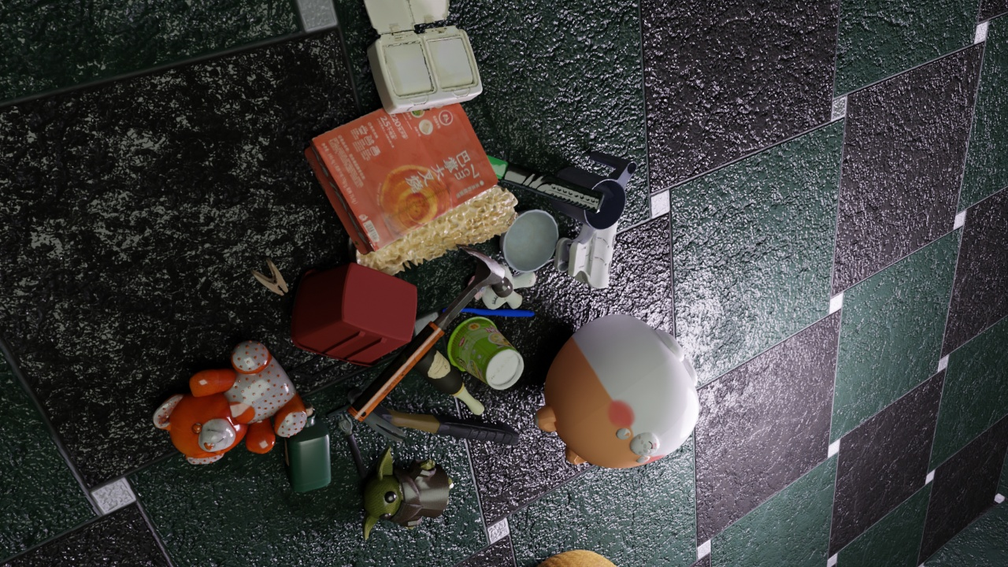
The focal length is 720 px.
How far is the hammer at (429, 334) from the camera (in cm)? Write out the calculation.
Edges: (480, 251), (362, 420)
True size across the view ≈ 30.8 cm
Apparent size = sqrt((480 - 362)^2 + (420 - 251)^2) = 206 px
Distance = focal length * true size / apparent size = 720 * 30.8 / 206 = 107.7 cm
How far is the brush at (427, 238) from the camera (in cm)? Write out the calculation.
Edges: (372, 268), (516, 199)
True size across the view ≈ 23.8 cm
Apparent size = sqrt((516 - 372)^2 + (268 - 199)^2) = 160 px
Distance = focal length * true size / apparent size = 720 * 23.8 / 160 = 107.1 cm
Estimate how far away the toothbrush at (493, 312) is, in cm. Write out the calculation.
Edges: (460, 312), (535, 313)
True size across the view ≈ 12.5 cm
Apparent size = sqrt((535 - 460)^2 + (313 - 312)^2) = 75 px
Distance = focal length * true size / apparent size = 720 * 12.5 / 75 = 120.0 cm
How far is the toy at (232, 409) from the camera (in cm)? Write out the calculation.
Edges: (178, 450), (286, 373)
True size across the view ≈ 18.1 cm
Apparent size = sqrt((286 - 178)^2 + (450 - 373)^2) = 133 px
Distance = focal length * true size / apparent size = 720 * 18.1 / 133 = 98.0 cm
